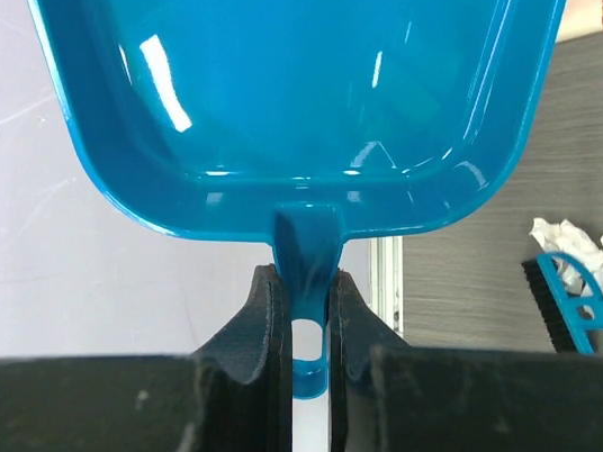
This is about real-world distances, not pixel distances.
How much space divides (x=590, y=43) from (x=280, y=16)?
1.199ft

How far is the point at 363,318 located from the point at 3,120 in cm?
27.3

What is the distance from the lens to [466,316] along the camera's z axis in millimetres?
441

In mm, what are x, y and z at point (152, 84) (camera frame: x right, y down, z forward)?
(-41, -39, 123)

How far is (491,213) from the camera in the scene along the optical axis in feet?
1.384

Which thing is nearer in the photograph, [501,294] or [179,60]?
[179,60]

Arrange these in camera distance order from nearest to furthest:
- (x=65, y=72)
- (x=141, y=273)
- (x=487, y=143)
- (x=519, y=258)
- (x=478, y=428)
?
(x=478, y=428) → (x=65, y=72) → (x=487, y=143) → (x=141, y=273) → (x=519, y=258)

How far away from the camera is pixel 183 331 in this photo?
367 mm

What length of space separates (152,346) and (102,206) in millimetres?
115

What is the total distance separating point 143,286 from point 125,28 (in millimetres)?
255

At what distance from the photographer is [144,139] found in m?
0.128

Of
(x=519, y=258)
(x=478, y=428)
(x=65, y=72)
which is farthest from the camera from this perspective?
(x=519, y=258)

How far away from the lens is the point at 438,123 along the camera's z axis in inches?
5.12

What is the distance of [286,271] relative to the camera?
12.8 centimetres

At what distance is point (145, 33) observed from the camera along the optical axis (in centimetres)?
11.7

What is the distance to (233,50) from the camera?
0.120 metres

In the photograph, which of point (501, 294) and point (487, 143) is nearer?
point (487, 143)

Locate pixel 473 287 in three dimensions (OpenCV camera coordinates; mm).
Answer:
(172, 61, 436)

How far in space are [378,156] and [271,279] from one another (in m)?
0.050

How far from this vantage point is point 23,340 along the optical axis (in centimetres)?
28.1

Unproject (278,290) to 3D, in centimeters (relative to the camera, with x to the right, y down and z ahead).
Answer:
(-0.6, 1.7, 11.6)

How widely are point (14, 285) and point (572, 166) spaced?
433 mm
